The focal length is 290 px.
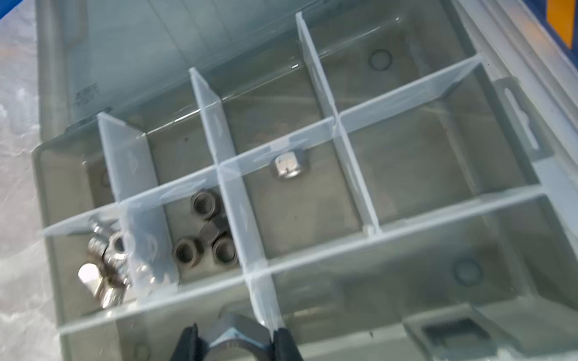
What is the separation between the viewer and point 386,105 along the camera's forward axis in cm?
17.7

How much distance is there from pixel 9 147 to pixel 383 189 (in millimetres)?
358

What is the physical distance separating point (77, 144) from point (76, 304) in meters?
0.119

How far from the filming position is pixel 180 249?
0.215 meters

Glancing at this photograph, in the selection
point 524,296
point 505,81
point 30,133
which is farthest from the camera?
point 30,133

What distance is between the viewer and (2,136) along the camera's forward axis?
26.2 centimetres

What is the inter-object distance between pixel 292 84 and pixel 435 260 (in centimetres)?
14.9

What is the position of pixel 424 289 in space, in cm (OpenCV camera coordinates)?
(8.3, 6.5, 20.6)

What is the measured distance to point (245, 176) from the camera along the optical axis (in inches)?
8.83

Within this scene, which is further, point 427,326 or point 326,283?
point 326,283

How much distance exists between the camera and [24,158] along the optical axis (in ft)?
0.839

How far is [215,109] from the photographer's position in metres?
0.204

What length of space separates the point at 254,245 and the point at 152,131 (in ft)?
0.426

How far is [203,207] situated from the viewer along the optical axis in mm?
220

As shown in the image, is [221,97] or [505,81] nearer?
[505,81]

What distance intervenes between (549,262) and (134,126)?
269 mm

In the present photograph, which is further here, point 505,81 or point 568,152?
point 568,152

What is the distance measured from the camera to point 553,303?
0.180m

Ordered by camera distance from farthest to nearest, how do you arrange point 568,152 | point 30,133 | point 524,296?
point 30,133, point 568,152, point 524,296

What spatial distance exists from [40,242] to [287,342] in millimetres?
289

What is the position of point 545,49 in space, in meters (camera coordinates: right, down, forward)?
(0.185, -0.091, 0.253)

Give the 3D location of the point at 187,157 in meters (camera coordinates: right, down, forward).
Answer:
(-0.085, -0.018, 0.232)

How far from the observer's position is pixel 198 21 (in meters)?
0.244
